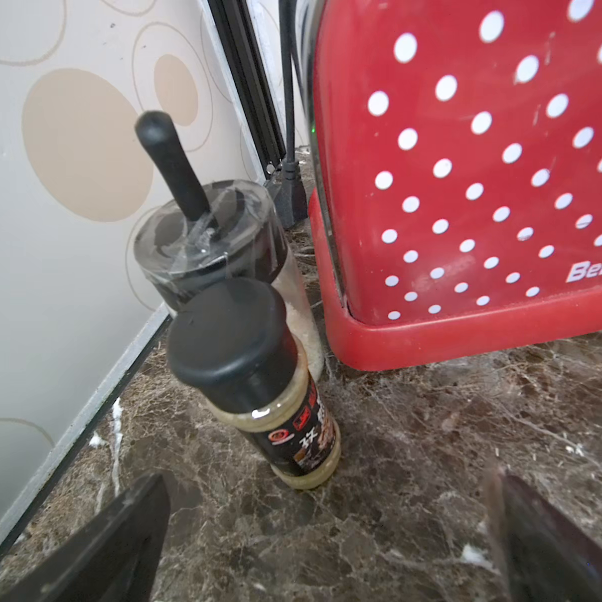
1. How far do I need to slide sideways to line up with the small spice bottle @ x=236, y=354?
1.1 in left
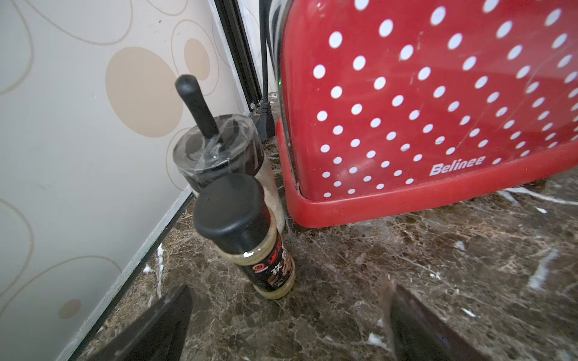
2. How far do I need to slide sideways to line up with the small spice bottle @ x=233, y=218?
1.1 in left
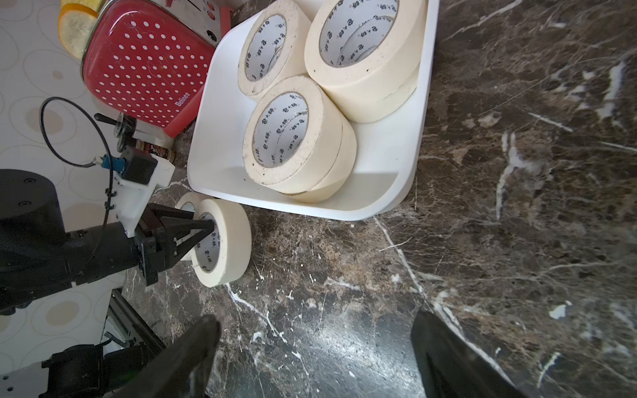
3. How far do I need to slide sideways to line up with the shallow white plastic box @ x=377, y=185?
2.5 in right
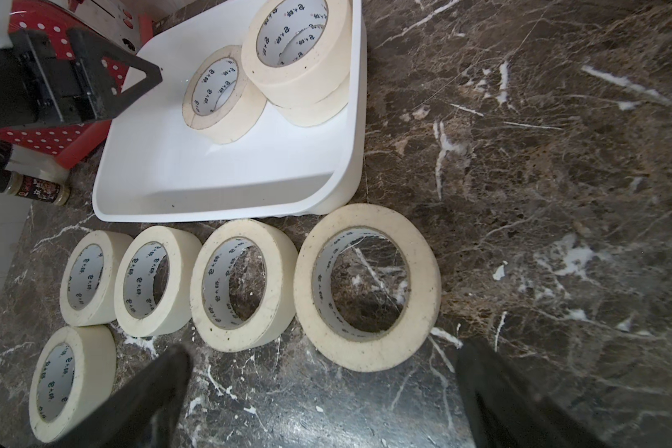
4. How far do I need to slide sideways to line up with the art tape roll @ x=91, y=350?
11.5 in left
